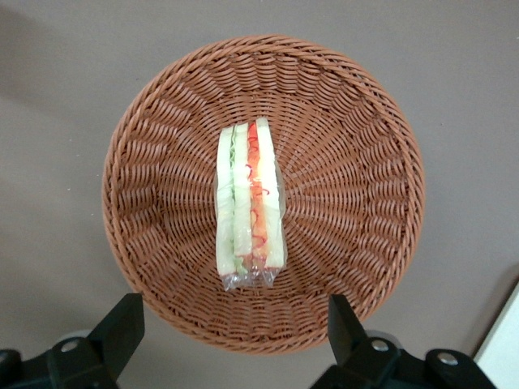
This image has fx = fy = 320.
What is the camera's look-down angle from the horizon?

84 degrees

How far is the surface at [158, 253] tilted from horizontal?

58 degrees

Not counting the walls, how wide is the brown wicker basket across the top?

273 mm

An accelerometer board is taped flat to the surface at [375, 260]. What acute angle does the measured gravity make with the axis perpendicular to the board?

63 degrees

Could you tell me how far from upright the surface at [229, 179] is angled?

47 degrees

